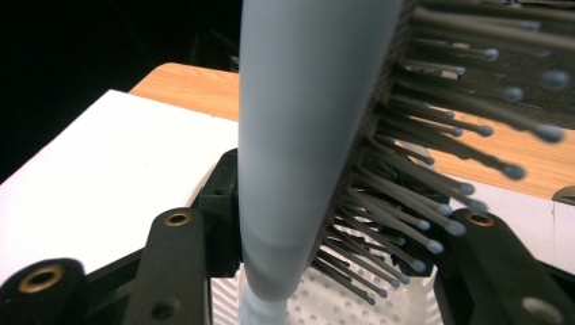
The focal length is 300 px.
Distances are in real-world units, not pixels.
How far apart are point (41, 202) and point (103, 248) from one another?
0.114 metres

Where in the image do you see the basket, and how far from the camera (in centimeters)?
[326,301], 19.8 centimeters

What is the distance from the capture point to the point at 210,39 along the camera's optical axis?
1273 millimetres

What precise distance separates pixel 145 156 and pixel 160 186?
0.052 meters

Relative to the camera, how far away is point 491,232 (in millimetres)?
65

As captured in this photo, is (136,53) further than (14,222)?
Yes

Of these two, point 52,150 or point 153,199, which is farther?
point 52,150

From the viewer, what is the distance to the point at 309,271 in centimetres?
21.1

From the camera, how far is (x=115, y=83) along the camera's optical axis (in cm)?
108.9

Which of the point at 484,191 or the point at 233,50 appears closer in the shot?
the point at 484,191

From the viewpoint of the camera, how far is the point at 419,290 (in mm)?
190

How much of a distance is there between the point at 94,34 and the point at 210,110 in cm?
90.2

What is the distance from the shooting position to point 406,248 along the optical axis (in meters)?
0.076

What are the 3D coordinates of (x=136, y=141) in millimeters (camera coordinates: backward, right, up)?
(-340, -174, 24)

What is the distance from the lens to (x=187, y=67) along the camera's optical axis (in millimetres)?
459

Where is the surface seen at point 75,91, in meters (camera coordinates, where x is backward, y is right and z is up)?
(-0.956, -0.691, 0.232)

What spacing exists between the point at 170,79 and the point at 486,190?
42.2 centimetres

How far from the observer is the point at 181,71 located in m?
0.454
